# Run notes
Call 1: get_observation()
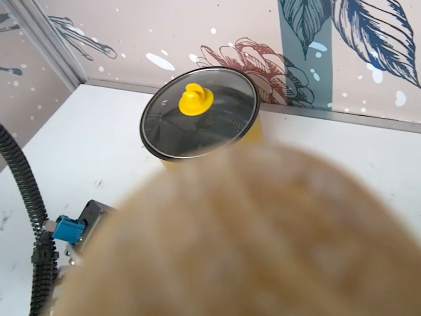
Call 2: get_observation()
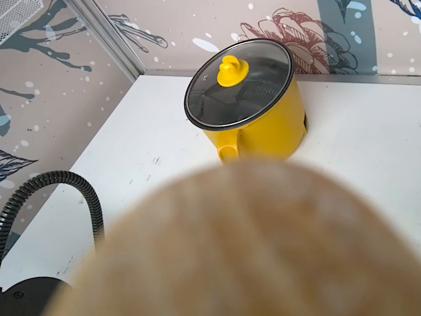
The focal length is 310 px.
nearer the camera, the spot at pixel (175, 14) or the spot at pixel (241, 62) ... The spot at pixel (241, 62)
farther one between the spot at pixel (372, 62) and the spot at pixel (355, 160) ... The spot at pixel (372, 62)
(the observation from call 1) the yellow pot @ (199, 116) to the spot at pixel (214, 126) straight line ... 1 inch
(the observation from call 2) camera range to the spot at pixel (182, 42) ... 29 inches
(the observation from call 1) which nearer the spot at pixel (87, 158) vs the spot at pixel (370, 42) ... The spot at pixel (370, 42)
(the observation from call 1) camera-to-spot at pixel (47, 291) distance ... 9 inches
